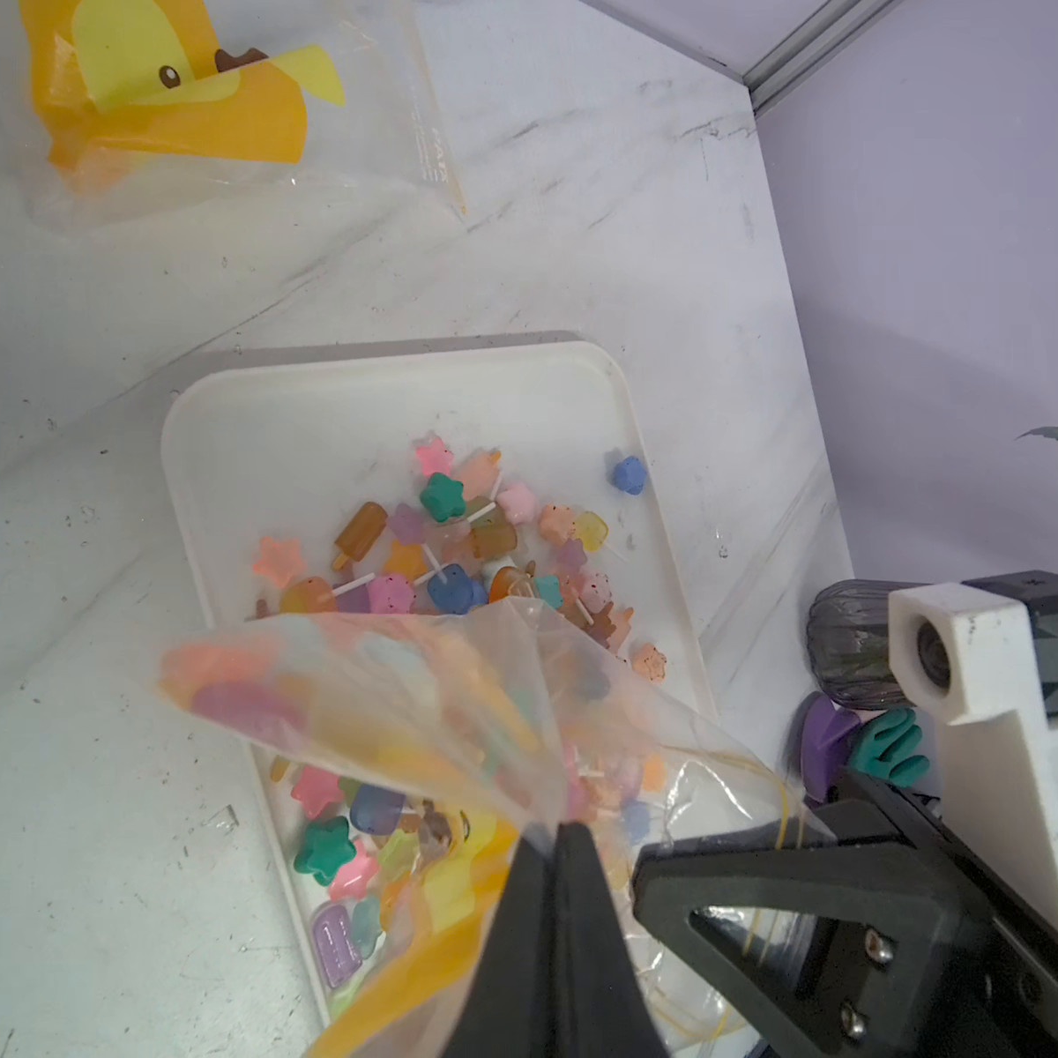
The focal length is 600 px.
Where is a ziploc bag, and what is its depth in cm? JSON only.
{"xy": [179, 97], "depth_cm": 22.0}
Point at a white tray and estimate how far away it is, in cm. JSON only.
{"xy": [285, 443], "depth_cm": 26.7}
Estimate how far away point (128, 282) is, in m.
0.24
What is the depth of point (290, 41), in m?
0.30
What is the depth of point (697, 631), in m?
0.43
